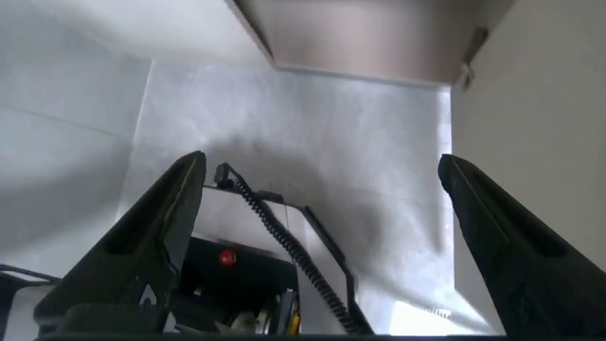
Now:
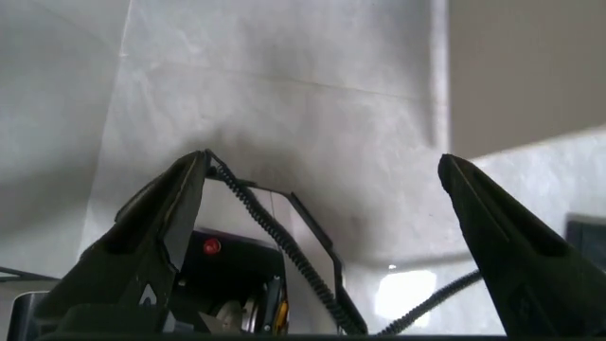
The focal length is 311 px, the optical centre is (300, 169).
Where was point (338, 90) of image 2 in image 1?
[339, 185]
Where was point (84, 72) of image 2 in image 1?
[95, 164]
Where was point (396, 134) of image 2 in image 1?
[396, 235]
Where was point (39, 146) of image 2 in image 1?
[52, 242]
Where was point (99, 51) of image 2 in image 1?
[110, 141]
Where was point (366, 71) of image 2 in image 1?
[368, 167]
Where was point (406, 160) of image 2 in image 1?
[407, 261]
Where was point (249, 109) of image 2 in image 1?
hidden
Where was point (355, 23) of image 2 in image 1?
[357, 117]
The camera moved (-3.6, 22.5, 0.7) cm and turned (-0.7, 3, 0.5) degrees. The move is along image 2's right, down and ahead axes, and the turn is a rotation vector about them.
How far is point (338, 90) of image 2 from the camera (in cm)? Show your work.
In image 1: (339, 185)
Lens distortion: small
Without the rotation = (339, 185) rotated by (0.7, -3, -0.5) degrees = (323, 181)
Disparity in y = 181 − 90 = 91 px
Pixels from centre = 181 − 169 = 12 px
Depth = (focal length × move down − pixels from centre × move ahead) ÷ disparity = (311 × 22.5 − 12 × 0.7) ÷ 91 = (6997.5 − 8.4) ÷ 91 = 6989.1 ÷ 91 = 76.8 cm
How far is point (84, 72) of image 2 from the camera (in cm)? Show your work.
In image 1: (95, 164)
Lens distortion: small
Without the rotation = (95, 164) rotated by (0.7, -3, -0.5) degrees = (71, 162)
Disparity in y = 162 − 72 = 90 px
Pixels from centre = 162 − 169 = -7 px
Depth = (focal length × move down − pixels from centre × move ahead) ÷ disparity = (311 × 22.5 − (-7) × 0.7) ÷ 90 = (6997.5 − (-4.9)) ÷ 90 = 7002.4 ÷ 90 = 77.8 cm
